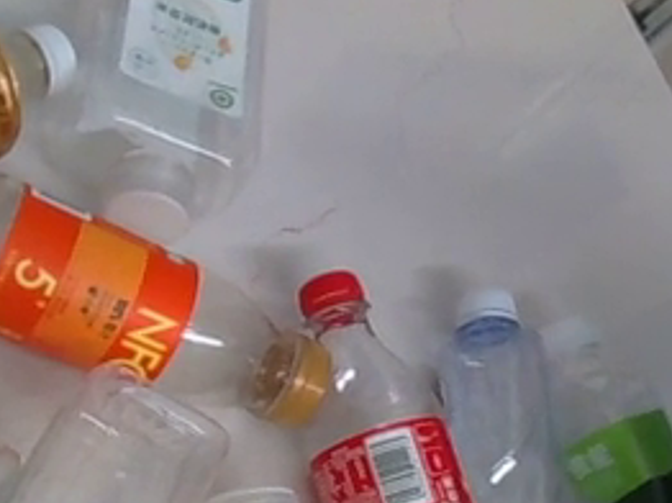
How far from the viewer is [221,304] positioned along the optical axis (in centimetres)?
45.2

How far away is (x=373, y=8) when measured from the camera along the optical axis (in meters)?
0.660

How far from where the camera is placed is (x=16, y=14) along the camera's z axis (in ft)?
1.617

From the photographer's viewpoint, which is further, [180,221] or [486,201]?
[486,201]

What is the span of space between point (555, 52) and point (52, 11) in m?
0.404

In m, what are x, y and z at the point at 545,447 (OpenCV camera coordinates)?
(0.101, 0.094, 0.479)

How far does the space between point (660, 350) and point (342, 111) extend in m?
0.262

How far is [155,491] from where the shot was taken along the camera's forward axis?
1.141ft

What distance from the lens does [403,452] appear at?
41.5 cm

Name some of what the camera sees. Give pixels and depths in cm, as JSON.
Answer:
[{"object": "green-labelled bottle", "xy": [624, 463], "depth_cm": 49.3}]

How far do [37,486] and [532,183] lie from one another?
424 mm

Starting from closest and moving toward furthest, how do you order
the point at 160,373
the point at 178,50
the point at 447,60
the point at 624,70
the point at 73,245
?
the point at 73,245
the point at 160,373
the point at 178,50
the point at 447,60
the point at 624,70

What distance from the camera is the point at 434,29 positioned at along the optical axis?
27.13 inches

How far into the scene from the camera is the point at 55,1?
0.511m

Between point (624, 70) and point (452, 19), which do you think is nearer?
point (452, 19)

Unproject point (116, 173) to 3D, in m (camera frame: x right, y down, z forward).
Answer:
(-0.093, -0.033, 0.436)

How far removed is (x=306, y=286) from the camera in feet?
1.548

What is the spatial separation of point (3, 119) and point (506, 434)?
0.263 meters
